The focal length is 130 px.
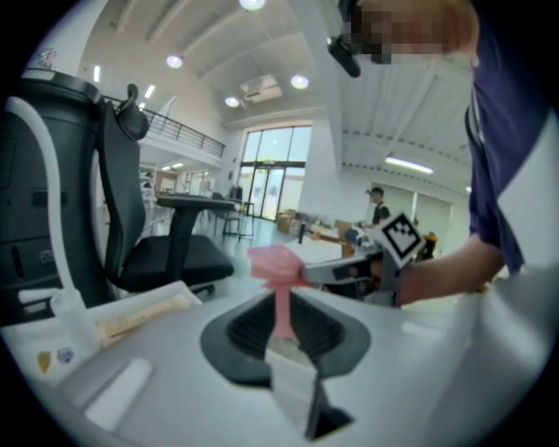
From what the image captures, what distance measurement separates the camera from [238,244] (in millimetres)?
2055

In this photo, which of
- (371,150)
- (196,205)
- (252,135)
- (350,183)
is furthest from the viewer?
(252,135)

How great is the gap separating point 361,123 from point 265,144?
4009 mm

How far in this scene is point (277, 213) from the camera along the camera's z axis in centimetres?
479.4

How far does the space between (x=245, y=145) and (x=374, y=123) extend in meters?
5.086

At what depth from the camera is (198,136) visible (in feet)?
13.781

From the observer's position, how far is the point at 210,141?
467.7 cm

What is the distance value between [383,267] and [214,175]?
21.537 ft

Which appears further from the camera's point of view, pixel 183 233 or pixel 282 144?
pixel 282 144

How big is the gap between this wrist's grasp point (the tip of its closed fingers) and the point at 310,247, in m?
0.908

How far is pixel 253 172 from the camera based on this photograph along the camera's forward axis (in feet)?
17.098

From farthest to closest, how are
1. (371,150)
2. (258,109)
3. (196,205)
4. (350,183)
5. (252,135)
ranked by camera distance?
(252,135)
(258,109)
(350,183)
(371,150)
(196,205)

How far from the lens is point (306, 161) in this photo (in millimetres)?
4390

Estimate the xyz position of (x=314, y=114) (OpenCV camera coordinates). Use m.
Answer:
(1.245, -3.834, 3.836)

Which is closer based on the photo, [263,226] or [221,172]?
[263,226]

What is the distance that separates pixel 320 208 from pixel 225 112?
228.70 inches

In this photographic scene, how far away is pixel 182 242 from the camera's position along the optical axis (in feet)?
1.124

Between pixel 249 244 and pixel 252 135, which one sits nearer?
pixel 249 244

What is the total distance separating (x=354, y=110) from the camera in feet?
5.161

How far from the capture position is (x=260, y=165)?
5075 mm

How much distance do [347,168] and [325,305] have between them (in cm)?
450.1

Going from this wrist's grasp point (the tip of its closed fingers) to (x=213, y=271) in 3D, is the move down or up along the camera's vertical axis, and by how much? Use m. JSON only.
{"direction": "down", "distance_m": 0.152}

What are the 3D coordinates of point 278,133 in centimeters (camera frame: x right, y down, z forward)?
(-7.2, -361.2, 473.1)

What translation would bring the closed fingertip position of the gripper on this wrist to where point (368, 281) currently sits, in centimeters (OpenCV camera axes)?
(12.6, 3.7, 5.7)

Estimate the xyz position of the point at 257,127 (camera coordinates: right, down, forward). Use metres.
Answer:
(-0.972, -4.070, 4.857)

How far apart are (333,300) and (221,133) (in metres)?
6.929

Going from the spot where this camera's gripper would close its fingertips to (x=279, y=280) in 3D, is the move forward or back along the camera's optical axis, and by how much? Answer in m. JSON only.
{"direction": "forward", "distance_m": 0.077}
